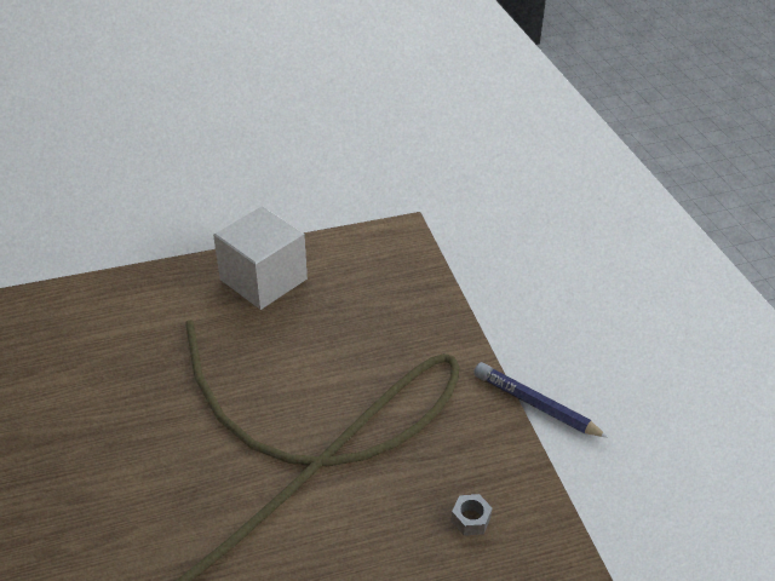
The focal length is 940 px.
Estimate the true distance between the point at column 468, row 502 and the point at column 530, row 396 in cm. 8.7 cm.
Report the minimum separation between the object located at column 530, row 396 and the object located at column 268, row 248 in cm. 14.2 cm.
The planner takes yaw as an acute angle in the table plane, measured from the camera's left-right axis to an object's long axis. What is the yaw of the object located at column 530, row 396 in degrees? 36°.
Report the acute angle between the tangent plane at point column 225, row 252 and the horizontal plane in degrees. 89°.
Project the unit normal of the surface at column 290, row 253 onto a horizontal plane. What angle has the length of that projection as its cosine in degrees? 0°.
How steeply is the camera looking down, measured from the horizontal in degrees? 44°.
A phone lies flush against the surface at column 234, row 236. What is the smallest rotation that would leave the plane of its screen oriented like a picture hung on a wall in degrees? 90°.
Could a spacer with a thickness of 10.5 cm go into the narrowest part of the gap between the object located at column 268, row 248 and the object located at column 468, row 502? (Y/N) Y.
